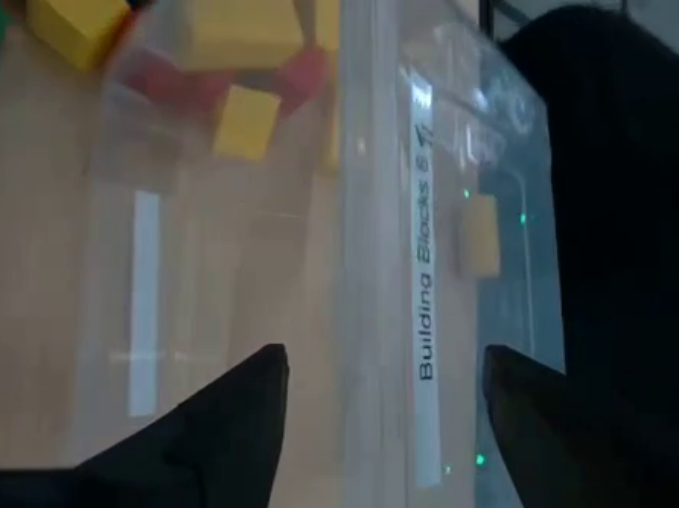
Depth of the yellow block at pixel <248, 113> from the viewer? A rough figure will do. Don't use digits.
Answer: twenty-nine centimetres
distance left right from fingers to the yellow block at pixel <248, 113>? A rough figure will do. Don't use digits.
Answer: seven centimetres left
